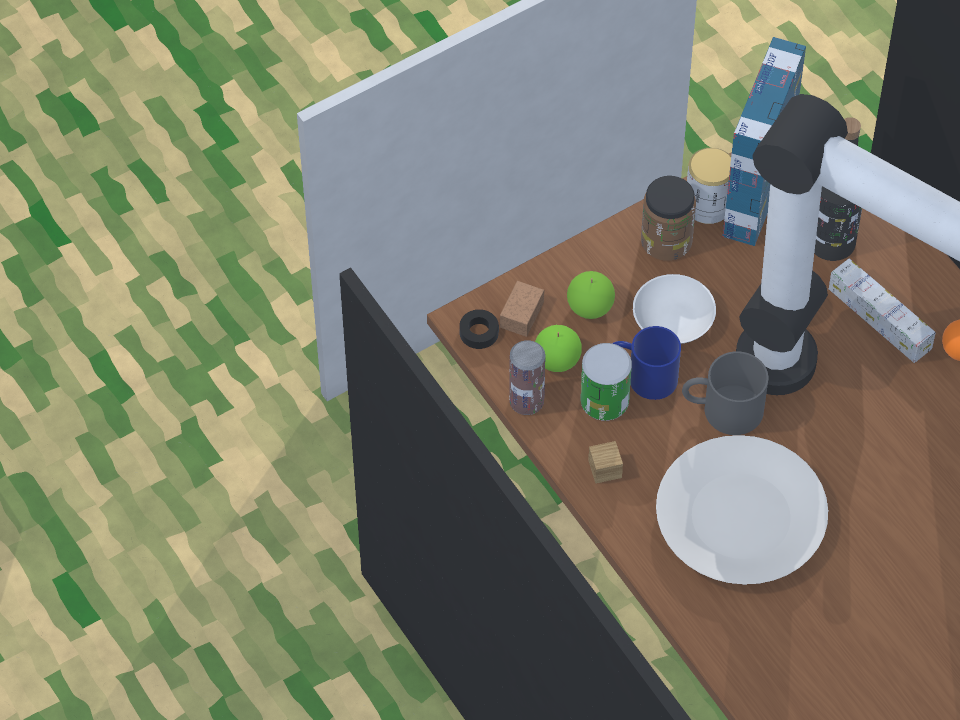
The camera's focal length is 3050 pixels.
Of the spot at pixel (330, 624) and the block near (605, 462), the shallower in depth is the block near (605, 462).
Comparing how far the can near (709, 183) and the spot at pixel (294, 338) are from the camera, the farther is the spot at pixel (294, 338).
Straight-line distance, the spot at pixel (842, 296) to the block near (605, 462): 0.5 metres.
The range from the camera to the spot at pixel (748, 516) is 4.5 metres.
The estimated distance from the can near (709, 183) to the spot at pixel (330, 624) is 1.1 metres.
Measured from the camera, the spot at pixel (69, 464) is 5.4 metres away.
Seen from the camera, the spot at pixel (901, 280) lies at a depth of 4.8 metres.
